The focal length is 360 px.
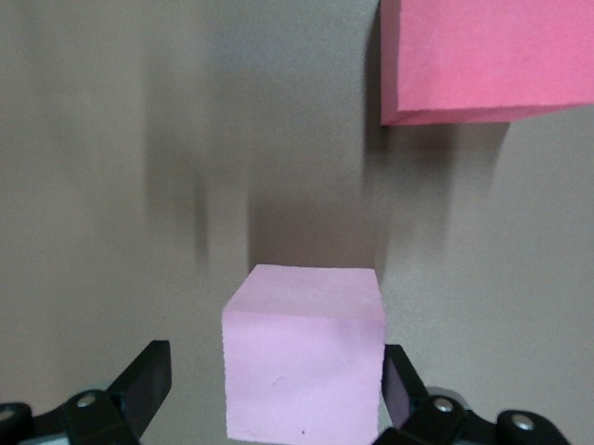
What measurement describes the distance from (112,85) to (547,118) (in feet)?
0.70

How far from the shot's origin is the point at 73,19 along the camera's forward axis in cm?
18.3

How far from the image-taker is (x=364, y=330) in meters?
0.13

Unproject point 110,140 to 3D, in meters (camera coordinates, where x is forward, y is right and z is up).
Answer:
(0.194, -0.103, 0.047)

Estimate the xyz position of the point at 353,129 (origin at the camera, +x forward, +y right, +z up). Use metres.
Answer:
(0.176, 0.026, 0.048)

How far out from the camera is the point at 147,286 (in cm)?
20.9

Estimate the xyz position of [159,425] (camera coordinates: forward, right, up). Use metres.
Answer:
(0.229, -0.090, -0.128)

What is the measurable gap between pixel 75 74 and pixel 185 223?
97 millimetres

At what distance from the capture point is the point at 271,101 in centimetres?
17.8

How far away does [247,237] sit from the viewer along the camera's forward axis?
0.638 feet

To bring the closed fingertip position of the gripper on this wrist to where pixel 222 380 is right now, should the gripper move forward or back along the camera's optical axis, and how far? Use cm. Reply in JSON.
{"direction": "forward", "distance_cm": 5.1}

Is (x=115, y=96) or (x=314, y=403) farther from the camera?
(x=115, y=96)

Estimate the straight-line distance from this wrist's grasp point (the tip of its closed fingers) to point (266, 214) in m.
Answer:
0.07

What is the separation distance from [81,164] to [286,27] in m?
0.13

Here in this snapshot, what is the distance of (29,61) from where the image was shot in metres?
0.19

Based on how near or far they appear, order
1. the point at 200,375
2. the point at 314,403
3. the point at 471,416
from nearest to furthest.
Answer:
the point at 471,416, the point at 314,403, the point at 200,375

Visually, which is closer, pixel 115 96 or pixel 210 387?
pixel 115 96

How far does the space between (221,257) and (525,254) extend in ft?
0.51

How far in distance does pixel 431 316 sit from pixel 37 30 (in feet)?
0.84

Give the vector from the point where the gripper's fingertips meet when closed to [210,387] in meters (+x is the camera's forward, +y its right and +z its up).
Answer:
(0.054, -0.044, -0.036)

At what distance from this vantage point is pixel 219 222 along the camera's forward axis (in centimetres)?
19.5

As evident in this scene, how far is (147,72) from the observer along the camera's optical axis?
7.23 inches

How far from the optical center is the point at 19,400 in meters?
0.24

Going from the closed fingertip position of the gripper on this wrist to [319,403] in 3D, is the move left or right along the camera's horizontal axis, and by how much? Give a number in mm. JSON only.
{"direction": "right", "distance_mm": 18}

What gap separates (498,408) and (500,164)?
0.434ft

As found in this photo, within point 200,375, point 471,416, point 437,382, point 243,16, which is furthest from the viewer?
point 200,375

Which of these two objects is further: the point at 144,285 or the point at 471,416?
the point at 144,285
